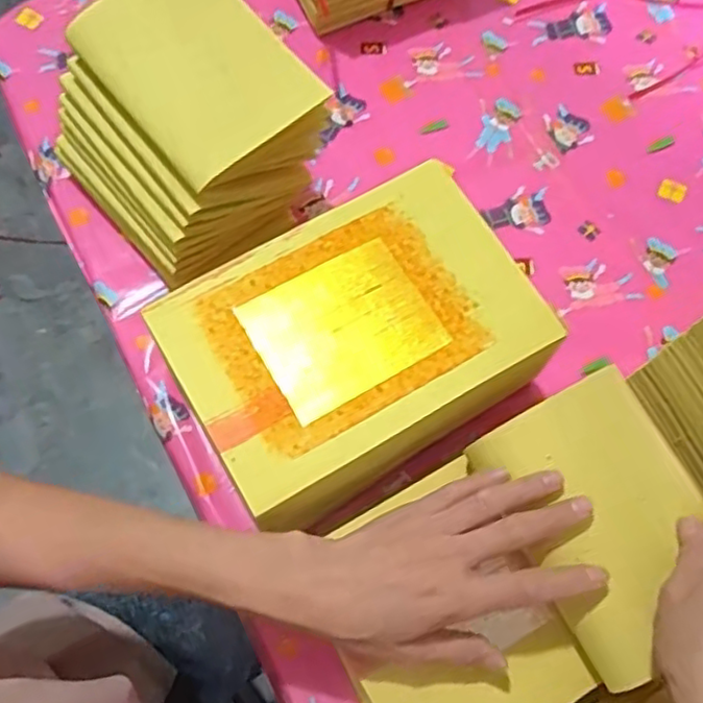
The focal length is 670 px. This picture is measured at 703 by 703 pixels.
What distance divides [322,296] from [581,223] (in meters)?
0.262

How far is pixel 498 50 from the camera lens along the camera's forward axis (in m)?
0.638

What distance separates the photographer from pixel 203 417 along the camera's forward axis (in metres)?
0.398

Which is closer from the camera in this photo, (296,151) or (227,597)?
(227,597)

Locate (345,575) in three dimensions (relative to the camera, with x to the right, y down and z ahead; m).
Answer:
(-0.003, 0.122, 0.355)

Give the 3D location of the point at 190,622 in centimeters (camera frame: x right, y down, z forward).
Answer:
(-14.6, 24.5, 58.3)

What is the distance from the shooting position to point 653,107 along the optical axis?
61.5cm

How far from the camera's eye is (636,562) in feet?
1.241

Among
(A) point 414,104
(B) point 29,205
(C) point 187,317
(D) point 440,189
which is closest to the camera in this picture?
(C) point 187,317

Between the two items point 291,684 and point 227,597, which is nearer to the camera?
point 227,597

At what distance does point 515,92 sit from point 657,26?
15.9cm

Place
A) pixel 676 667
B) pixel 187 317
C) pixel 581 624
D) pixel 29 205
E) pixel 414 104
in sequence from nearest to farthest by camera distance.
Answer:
pixel 676 667 → pixel 581 624 → pixel 187 317 → pixel 414 104 → pixel 29 205

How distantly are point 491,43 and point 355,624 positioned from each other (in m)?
0.529

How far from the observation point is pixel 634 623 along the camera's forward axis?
0.367m

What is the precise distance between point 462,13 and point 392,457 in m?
0.439

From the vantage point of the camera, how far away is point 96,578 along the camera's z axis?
13.66 inches

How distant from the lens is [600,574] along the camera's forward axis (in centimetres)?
35.9

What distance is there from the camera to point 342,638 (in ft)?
1.137

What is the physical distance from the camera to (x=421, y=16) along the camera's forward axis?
25.31 inches

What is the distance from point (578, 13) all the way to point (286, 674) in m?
0.624

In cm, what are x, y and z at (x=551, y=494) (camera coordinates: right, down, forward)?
(11.5, 8.3, 38.3)

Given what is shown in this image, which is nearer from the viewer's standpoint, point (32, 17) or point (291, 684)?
point (291, 684)

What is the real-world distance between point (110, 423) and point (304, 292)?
3.203ft
